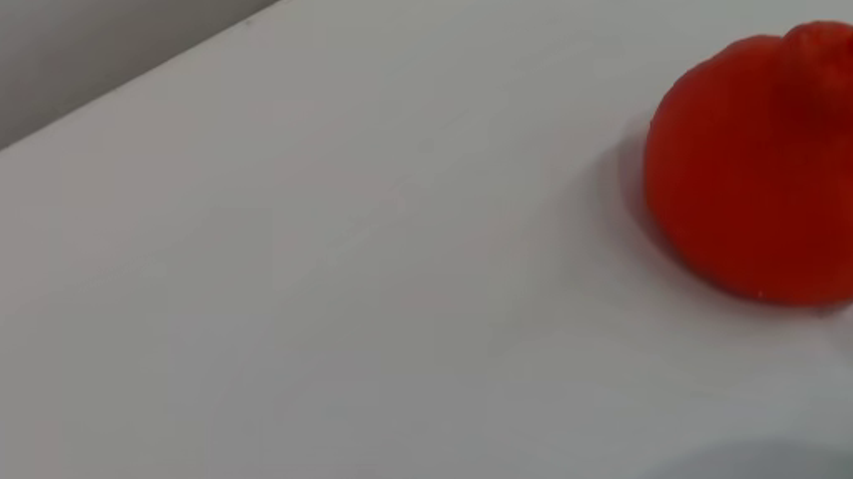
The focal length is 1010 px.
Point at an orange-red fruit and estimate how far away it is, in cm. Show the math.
Location: (793, 165)
Endpoints: (754, 36), (832, 305)
Size in the image = √((832 − 754)² + (305 − 36)²) = 280 px
True size ≈ 8.0 cm
Depth = focal length × true size / size in the image = 1010 × 8.0 / 280 = 28.9 cm
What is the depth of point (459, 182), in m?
0.32
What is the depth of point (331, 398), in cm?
27.0
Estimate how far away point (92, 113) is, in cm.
32.1
